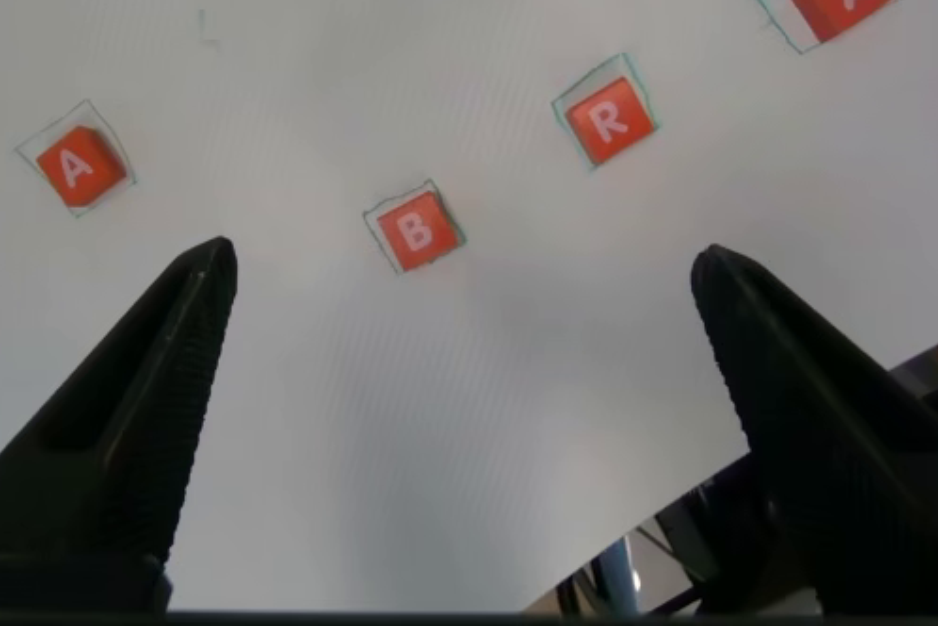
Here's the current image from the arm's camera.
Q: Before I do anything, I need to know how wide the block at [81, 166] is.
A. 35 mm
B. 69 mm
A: A.
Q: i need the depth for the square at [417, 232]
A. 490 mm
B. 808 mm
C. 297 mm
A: C.
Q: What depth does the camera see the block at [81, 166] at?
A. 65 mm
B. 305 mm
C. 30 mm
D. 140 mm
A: B.
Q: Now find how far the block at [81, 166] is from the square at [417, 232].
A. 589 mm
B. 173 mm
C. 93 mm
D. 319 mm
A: B.
